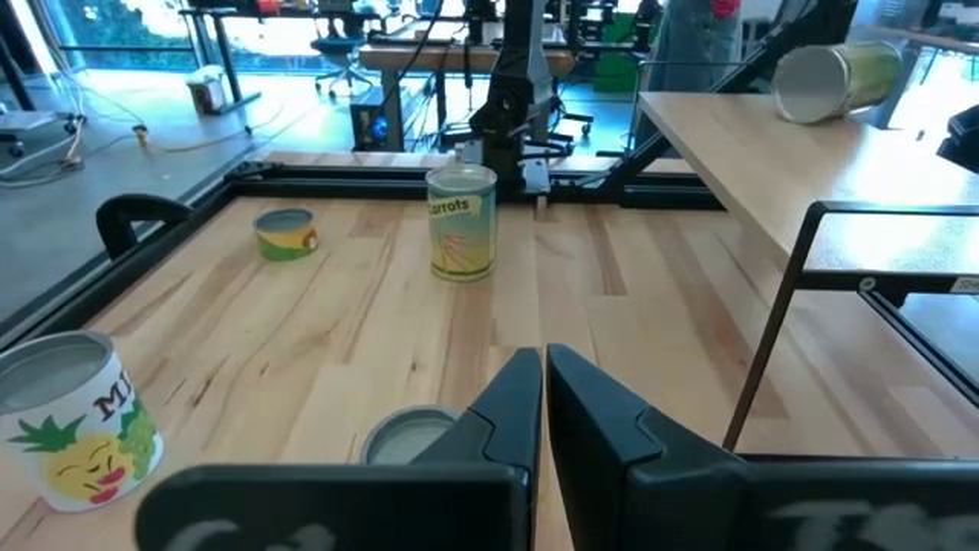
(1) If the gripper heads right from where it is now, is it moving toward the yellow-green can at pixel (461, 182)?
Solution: no
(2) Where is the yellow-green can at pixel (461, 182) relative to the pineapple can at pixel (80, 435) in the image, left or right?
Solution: right
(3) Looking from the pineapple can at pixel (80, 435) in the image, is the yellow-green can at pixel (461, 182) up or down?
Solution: up
